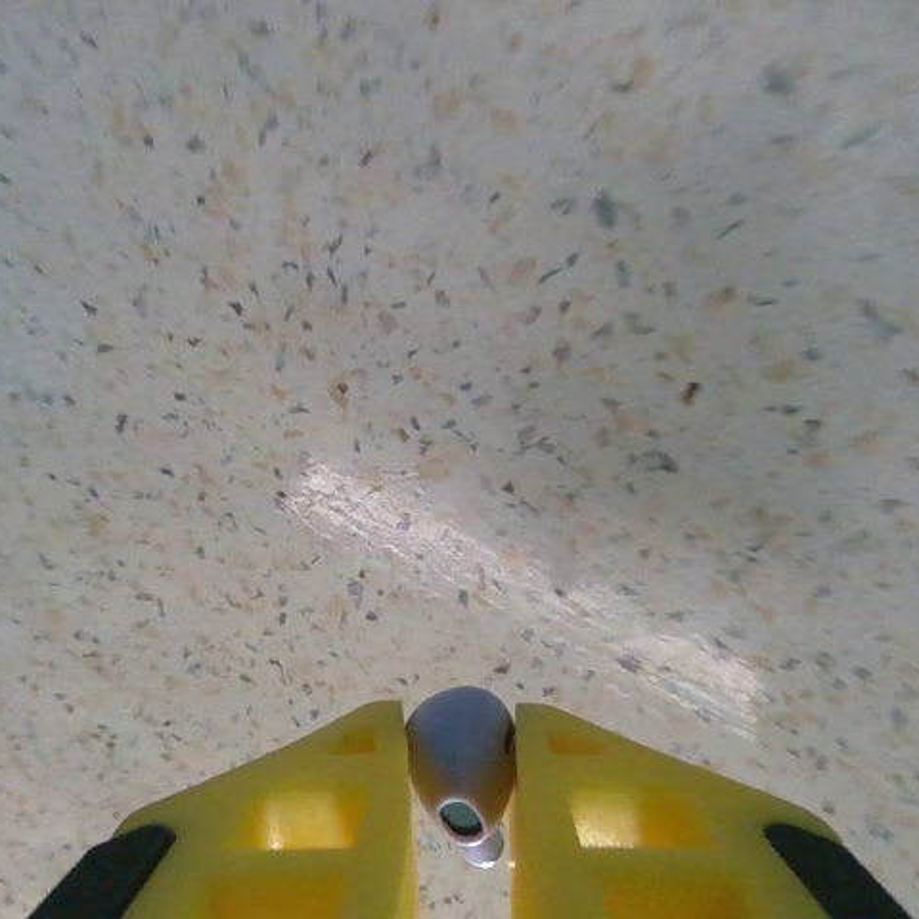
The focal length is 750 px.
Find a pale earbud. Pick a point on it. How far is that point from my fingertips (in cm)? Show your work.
Where the fingertips would meet: at (463, 745), depth ≈ 9.3 cm
Pale earbud: at (460, 732), depth ≈ 8.1 cm
Ahead = object depth - fingertip depth = 8.1 - 9.3 = -1.2 cm
Right of the fingertips ≈ -0.1 cm
Down from the fingertips ≈ -0.6 cm
Straight-line distance = √(ahead² + right² + down²) = √((-1.2)² + (-0.1)² + (-0.6)²) = 1.3 cm
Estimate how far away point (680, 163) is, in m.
0.10
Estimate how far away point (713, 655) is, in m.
0.12
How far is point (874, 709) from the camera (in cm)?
11.9
